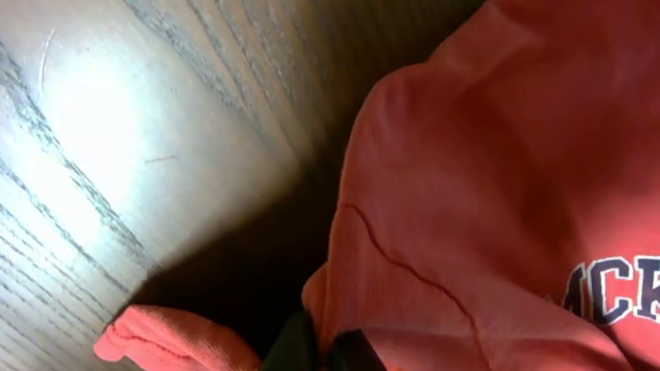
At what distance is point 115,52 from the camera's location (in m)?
0.14

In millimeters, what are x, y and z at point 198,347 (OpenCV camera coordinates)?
(-52, 64, 171)

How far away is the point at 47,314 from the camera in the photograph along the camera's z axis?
17.8 cm

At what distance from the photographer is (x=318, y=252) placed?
188 mm

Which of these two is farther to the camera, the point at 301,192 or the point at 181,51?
the point at 301,192

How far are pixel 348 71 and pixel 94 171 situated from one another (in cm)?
9.9

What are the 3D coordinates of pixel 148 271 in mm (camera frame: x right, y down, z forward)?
(-75, 36, 178)

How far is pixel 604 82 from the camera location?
0.17 meters

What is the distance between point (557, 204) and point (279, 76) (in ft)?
0.40

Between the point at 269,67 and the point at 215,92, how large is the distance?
2.1cm

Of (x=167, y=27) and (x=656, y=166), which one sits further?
(x=656, y=166)

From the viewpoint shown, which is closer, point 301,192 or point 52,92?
point 52,92

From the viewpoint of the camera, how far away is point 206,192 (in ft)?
0.55

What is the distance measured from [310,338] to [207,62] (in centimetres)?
10.3

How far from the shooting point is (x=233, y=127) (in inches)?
6.20

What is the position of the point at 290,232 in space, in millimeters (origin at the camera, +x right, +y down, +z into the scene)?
(-17, 20, 181)

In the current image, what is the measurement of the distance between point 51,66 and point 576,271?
0.702ft

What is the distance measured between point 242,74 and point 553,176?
0.421ft

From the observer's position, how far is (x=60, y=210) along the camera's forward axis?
16.0cm

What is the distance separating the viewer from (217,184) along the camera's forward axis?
16.6cm

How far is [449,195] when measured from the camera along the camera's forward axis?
6.37 inches
